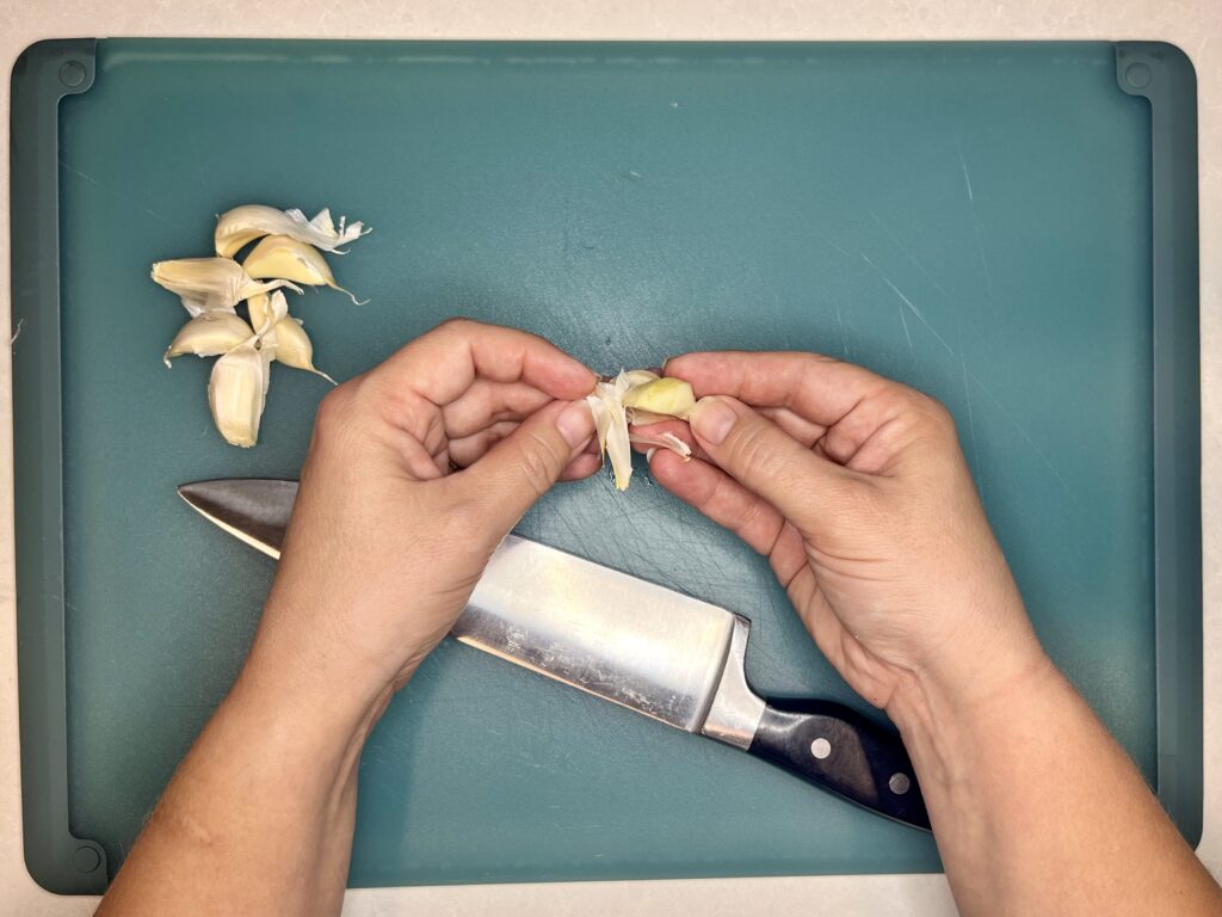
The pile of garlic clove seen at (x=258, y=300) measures 0.074 meters across.
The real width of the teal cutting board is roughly 0.398 meters.
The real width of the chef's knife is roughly 0.043 meters.
